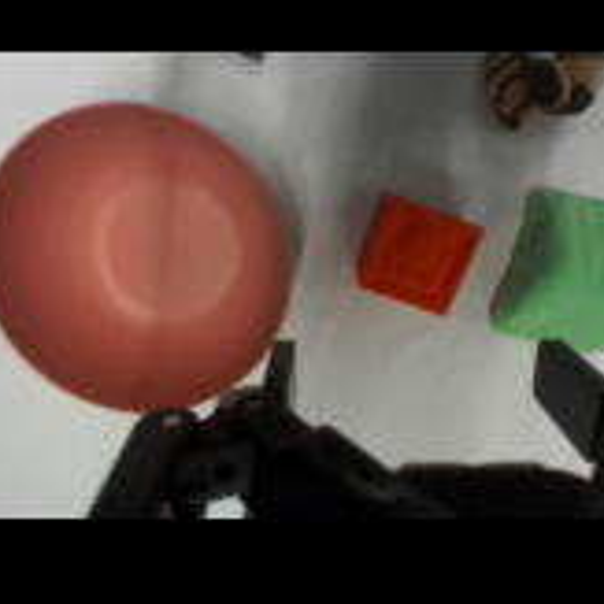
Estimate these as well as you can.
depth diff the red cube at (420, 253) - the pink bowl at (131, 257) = -2.5 inches
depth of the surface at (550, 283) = 9.6 inches
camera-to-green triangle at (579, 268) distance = 9.5 inches
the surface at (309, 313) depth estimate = 12.5 inches
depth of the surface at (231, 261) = 12.3 inches
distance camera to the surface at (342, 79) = 10.8 inches
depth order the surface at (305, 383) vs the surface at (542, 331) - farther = the surface at (305, 383)
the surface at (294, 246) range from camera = 12.0 inches
